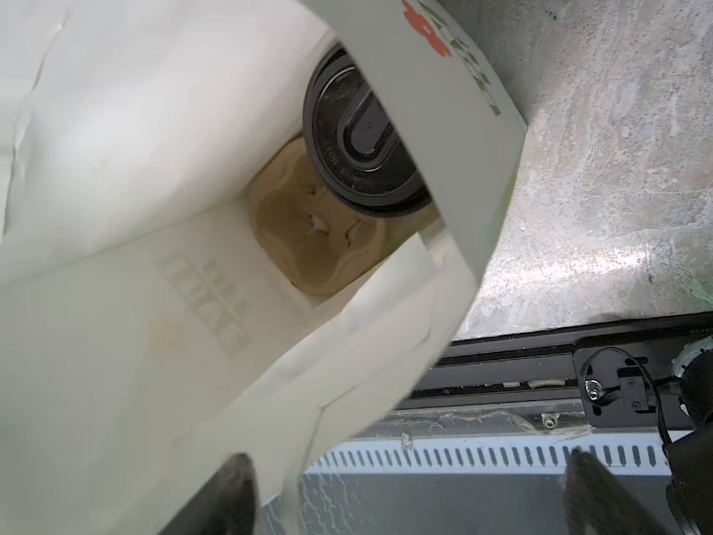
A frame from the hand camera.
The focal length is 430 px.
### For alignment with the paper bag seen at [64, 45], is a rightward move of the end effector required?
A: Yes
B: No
B

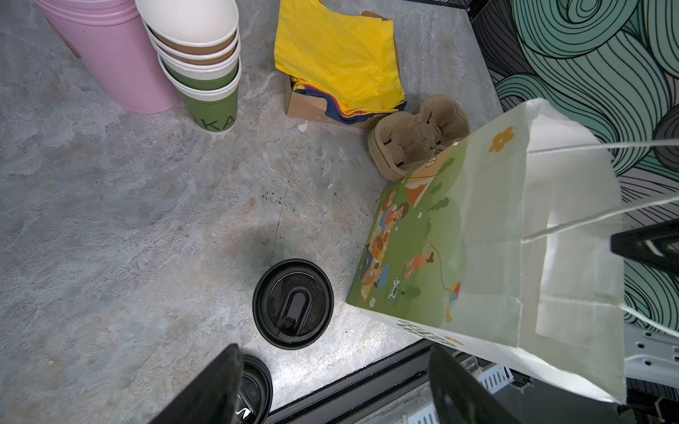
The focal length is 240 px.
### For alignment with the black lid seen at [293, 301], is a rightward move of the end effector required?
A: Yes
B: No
B

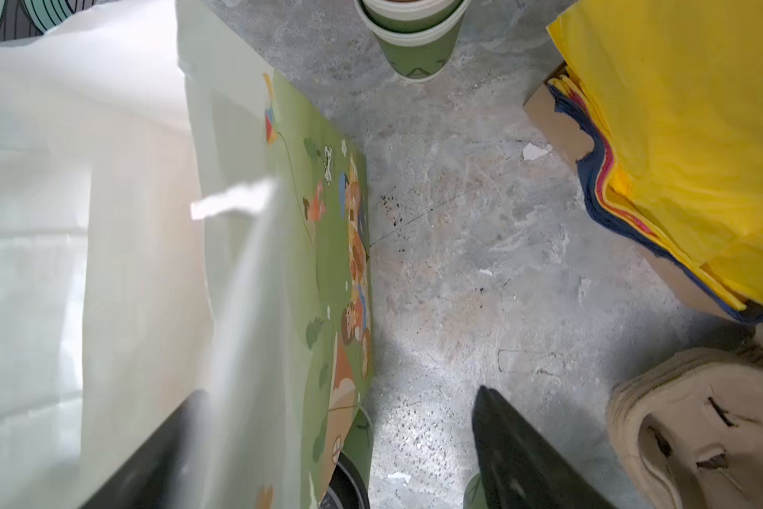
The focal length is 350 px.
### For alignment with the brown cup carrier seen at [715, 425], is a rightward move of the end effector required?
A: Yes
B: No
A

